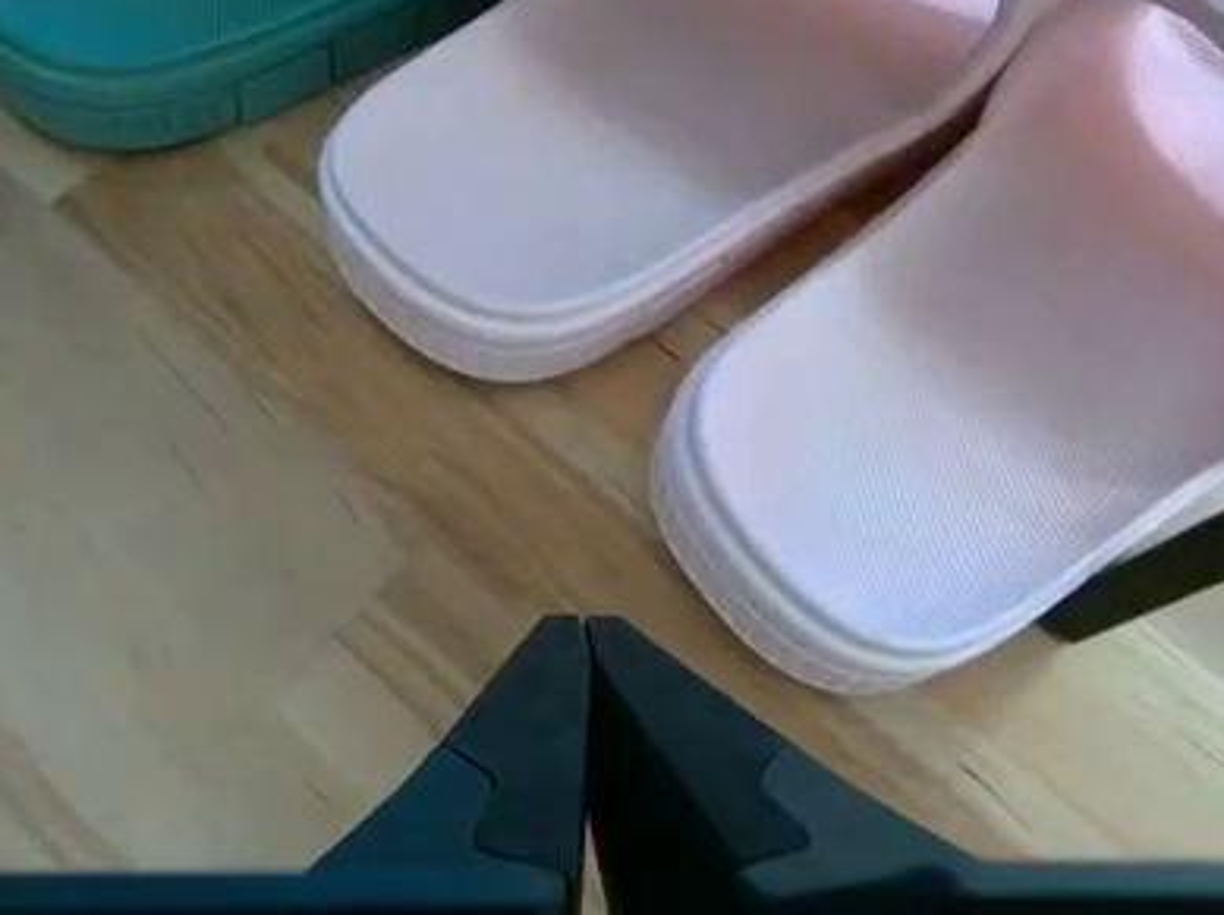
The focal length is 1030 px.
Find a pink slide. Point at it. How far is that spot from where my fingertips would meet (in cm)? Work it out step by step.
Where the fingertips would meet: at (590, 659), depth ≈ 10.9 cm
Pink slide: at (1181, 249), depth ≈ 22.8 cm
Forward = object depth - fingertip depth = 22.8 - 10.9 = 11.9 cm
Right of the fingertips ≈ 14.4 cm
Down from the fingertips ≈ -7.1 cm
Straight-line distance = sqrt(forward^2 + right^2 + down^2) = sqrt(11.9^2 + 14.4^2 + (-7.1)^2) = 20.0 cm
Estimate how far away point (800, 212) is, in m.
0.221
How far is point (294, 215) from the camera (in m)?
0.238
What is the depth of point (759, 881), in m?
0.058
